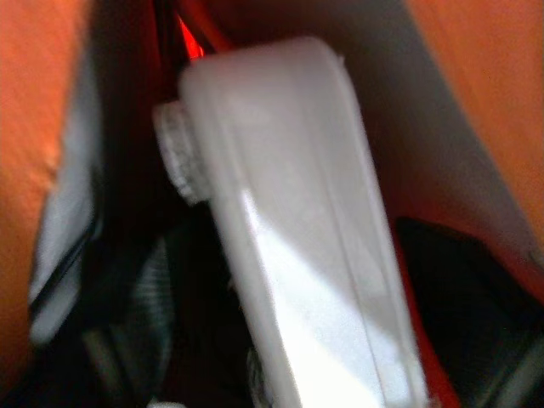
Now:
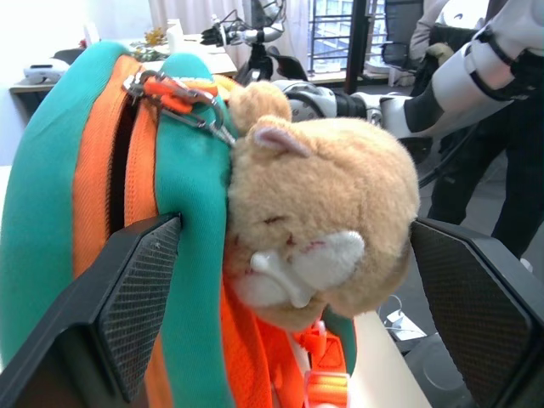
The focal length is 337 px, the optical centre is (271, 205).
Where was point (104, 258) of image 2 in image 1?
on the gripper
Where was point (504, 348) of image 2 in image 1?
on the gripper
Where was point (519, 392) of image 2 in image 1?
on the gripper
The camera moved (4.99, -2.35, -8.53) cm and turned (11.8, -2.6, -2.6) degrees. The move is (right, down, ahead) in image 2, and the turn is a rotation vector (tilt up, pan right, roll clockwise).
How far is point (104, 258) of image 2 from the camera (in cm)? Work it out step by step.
In image 1: it moves with the camera, so can't triangulate
Depth by eye ≈ 6.8 cm
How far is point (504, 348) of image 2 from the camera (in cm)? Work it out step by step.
In image 1: it moves with the camera, so can't triangulate
Depth by eye ≈ 6.3 cm
